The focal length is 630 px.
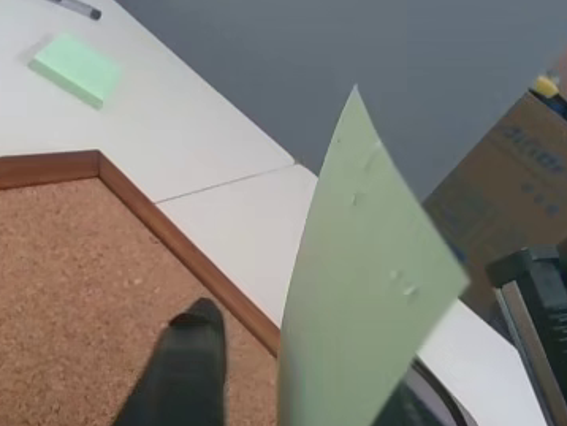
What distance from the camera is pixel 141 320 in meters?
0.237

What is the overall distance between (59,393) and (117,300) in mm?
60

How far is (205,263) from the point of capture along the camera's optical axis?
0.299m

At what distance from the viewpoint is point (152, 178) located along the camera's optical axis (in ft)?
1.228

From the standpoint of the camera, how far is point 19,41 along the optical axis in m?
0.413

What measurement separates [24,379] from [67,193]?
11.7cm

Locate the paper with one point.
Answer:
(363, 301)

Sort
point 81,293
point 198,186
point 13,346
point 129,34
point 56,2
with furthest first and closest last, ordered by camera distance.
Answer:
point 129,34, point 56,2, point 198,186, point 81,293, point 13,346

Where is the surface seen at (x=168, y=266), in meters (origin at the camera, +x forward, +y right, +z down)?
(0.282, -0.052, 0.025)

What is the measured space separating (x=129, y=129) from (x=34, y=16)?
14.0 cm

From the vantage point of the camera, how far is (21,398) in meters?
0.171

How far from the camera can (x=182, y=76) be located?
0.580 metres

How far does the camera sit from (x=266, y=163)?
53.4 centimetres

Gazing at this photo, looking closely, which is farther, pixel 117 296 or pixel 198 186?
pixel 198 186

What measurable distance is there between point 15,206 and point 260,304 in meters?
0.142

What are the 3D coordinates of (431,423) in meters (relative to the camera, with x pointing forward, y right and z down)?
(0.072, 0.017, 0.024)

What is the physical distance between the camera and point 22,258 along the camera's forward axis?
8.71 inches

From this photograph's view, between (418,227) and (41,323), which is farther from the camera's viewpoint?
(41,323)
